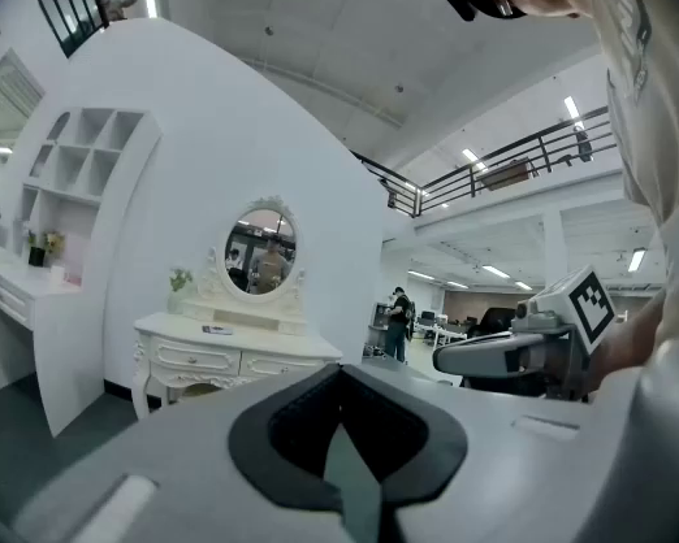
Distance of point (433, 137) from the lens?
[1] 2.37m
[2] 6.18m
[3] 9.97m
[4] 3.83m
[4]
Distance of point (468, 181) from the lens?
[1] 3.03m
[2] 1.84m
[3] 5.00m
[1]
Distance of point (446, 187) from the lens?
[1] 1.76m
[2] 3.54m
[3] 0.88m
[2]
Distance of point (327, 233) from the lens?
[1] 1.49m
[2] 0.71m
[1]
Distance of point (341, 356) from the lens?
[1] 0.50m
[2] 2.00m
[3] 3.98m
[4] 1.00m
[4]
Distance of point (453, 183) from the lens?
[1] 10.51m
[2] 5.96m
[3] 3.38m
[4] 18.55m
[3]
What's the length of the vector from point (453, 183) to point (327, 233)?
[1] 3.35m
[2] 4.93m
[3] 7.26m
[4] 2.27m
[1]
